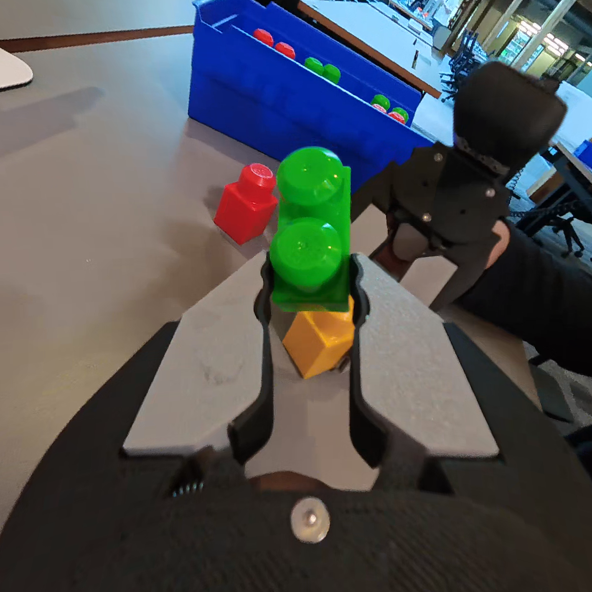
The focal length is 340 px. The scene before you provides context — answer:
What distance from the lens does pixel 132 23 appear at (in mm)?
459

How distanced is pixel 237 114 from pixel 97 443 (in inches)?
14.35

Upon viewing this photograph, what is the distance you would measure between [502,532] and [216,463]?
0.05m

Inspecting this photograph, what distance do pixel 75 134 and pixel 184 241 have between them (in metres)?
0.13

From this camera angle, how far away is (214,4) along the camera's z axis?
33.7 centimetres

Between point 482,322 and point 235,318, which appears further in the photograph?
point 482,322

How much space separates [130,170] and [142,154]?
0.091 feet

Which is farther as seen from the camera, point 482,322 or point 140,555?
point 482,322

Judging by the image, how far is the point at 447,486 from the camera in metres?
0.06

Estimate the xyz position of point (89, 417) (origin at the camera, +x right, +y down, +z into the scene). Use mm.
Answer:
(-42, 24, 71)

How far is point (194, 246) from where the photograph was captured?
25.7cm

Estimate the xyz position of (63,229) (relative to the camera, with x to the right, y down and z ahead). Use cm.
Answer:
(-14.7, -4.3, 22.1)

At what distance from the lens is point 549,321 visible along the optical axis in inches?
13.77

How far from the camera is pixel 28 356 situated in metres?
0.17

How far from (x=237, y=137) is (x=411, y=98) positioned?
0.29m

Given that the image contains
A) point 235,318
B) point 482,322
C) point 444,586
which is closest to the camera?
point 444,586

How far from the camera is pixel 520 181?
3.96m

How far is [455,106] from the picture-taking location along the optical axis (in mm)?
149

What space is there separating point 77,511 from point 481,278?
14.39 inches

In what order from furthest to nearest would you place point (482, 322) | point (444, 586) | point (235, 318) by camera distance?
point (482, 322) > point (235, 318) > point (444, 586)

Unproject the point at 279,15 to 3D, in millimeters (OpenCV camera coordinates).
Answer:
(-22, -377, 441)

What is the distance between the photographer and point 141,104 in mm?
347
